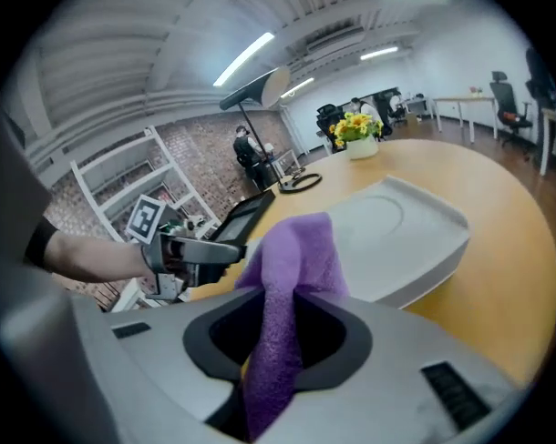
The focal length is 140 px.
1. What's the distance from my viewpoint to the cloth at (287, 280) in metres? Return JSON.
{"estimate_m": 0.10}
2. For this photo, is the point at (305, 199) or the point at (186, 119) closer to the camera? Return JSON.
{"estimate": "point at (305, 199)"}
3. Could you tell me how far apart the point at (235, 127) and the cloth at (287, 280) really are in metres? Return JSON.
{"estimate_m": 3.96}
4. how far away is the point at (246, 148) from the camera in this shot
Report lengths in metres. Return JSON.
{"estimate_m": 2.43}
5. For this image, is the point at (203, 257) less than 0.2 m away from the camera? Return JSON.
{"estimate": true}
6. Between the point at (221, 153) and the point at (165, 169), which is further from where the shot was taken? Return JSON.
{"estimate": "point at (221, 153)"}
7. i need the depth for the point at (235, 127)
Report lengths in metres. Return JSON.
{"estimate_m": 3.01}
8. I'd like to know the distance between the point at (165, 169) and the point at (203, 257). Report lengths in metres. Return JSON.
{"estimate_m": 1.71}
